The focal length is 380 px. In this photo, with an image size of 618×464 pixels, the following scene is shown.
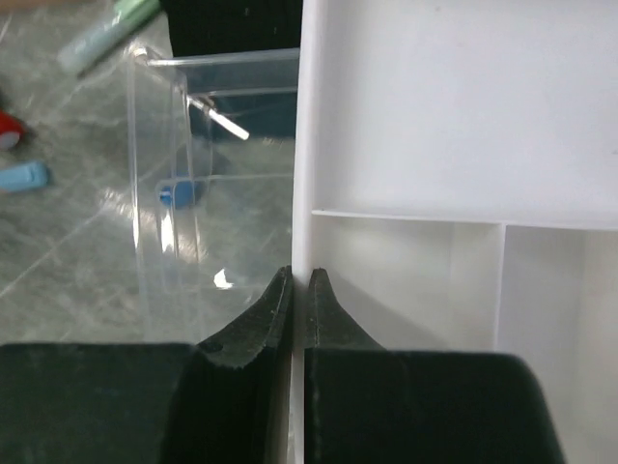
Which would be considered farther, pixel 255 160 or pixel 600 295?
pixel 255 160

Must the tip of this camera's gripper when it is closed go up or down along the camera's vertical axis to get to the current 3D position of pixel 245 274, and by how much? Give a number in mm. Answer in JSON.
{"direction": "down", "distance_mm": 24}

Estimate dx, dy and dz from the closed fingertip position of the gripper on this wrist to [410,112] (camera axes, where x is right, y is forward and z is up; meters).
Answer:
(0.045, 0.008, 0.067)

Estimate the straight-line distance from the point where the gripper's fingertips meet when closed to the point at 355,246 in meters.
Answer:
0.03

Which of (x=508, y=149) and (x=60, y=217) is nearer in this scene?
(x=508, y=149)

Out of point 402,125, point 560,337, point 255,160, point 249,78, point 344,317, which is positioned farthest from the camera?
point 255,160

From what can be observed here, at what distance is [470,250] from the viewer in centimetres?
17.2

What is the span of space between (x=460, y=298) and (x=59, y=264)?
386 mm

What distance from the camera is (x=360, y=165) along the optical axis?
157 millimetres

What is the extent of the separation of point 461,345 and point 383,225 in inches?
2.69

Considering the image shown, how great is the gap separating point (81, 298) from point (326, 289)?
361mm

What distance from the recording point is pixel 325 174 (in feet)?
0.49

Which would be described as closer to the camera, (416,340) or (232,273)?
(416,340)

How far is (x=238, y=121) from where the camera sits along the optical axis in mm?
353

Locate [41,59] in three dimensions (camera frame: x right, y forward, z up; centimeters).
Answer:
(-26.6, 36.3, 16.5)

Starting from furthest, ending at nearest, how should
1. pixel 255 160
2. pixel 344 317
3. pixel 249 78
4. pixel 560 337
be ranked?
1. pixel 255 160
2. pixel 249 78
3. pixel 560 337
4. pixel 344 317

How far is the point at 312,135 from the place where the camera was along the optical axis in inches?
5.32

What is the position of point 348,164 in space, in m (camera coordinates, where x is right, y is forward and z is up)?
(0.013, 0.156, 0.027)

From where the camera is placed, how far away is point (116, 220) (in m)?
0.37

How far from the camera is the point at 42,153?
37.1 cm

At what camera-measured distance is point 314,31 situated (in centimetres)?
13.5

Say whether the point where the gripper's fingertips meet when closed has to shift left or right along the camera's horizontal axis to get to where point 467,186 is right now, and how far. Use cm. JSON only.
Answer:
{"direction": "right", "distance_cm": 7.0}

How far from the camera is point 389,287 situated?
0.557 feet

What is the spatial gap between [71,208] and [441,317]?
36.6 cm

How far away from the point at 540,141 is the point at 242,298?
0.28 metres

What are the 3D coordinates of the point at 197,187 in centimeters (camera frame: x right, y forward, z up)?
(-11.4, 36.2, 4.1)

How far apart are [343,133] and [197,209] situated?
0.24 meters
